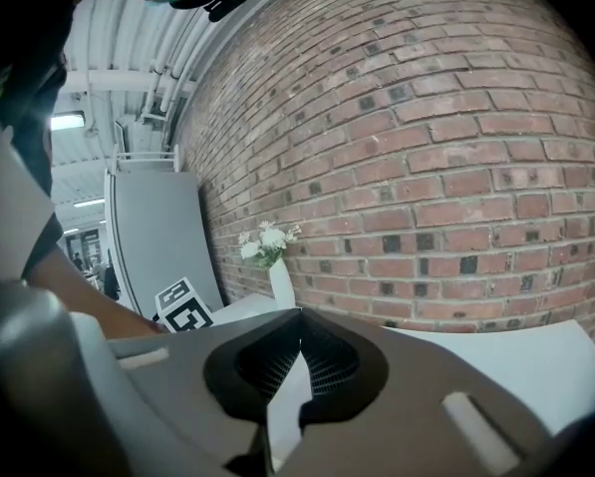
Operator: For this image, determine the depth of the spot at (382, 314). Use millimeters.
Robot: Looks like 358mm.
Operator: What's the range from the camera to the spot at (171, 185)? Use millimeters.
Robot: 713mm.
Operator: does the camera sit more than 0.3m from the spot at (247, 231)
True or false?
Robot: true
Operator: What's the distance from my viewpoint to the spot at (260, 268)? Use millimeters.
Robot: Estimated at 661mm.
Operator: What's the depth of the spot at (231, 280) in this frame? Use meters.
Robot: Somewhere near 0.896m.
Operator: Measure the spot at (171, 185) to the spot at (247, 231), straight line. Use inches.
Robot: They're about 23.0in apart.
